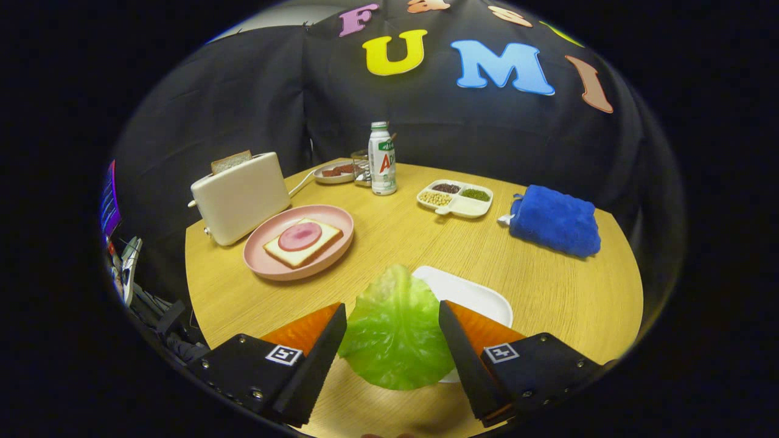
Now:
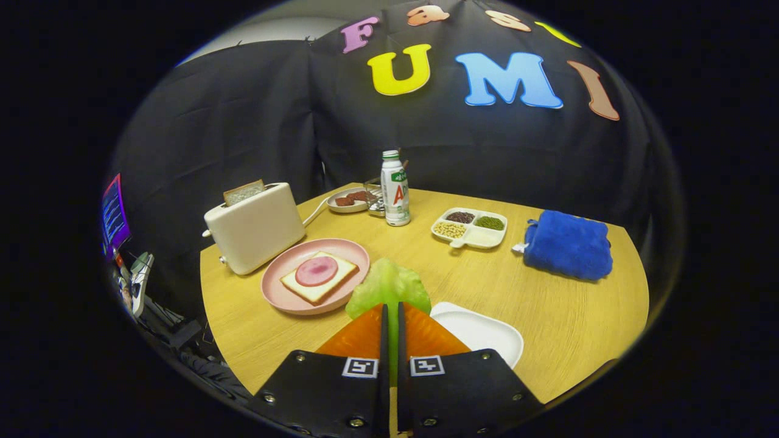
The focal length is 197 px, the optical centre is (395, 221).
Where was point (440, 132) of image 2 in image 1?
[429, 111]
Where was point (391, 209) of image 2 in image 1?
[377, 178]
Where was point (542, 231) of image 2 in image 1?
[528, 202]
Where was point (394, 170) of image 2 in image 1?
[382, 140]
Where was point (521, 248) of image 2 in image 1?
[506, 219]
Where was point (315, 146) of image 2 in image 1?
[304, 124]
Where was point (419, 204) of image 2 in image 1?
[406, 177]
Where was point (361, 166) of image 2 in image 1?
[349, 143]
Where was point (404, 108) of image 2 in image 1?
[395, 88]
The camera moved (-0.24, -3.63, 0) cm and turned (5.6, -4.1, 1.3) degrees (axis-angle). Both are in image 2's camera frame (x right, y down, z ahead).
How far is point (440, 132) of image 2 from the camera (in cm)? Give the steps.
In image 1: (429, 111)
Lens distortion: too large to triangulate
Depth by eye ≈ 63.0 cm
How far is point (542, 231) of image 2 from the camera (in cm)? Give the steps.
In image 1: (528, 202)
Lens distortion: too large to triangulate
Depth by eye ≈ 27.4 cm
